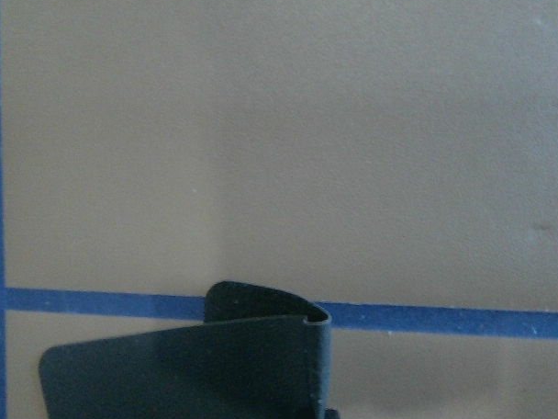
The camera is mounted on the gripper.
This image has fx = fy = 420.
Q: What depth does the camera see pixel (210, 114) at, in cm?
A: ~17.2 cm
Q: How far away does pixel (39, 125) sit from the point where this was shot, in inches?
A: ~7.2 in
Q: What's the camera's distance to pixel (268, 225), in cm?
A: ~17.0 cm
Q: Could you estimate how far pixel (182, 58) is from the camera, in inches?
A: ~6.8 in
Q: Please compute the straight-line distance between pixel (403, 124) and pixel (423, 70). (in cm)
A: ~2.1 cm
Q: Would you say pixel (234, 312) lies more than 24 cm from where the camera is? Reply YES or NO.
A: NO
